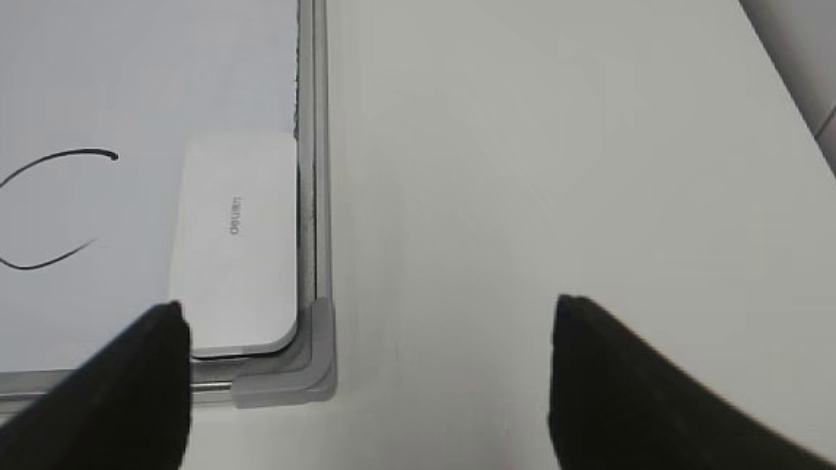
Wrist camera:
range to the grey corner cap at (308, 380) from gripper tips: 225 mm
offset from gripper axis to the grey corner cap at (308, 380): left: 25 mm, down: 143 mm
